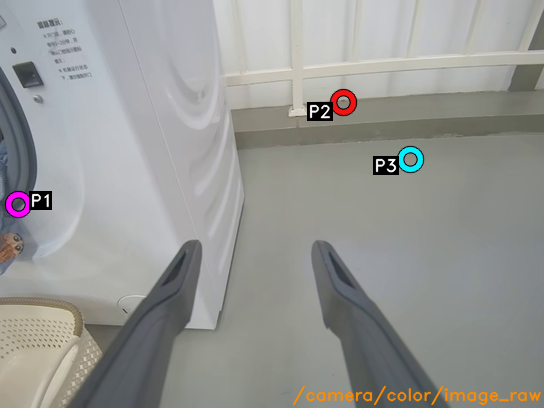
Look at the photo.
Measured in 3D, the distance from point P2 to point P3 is 38.4 centimetres.
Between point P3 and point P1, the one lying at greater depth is point P3.
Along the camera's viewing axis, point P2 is 113.9 centimetres out.
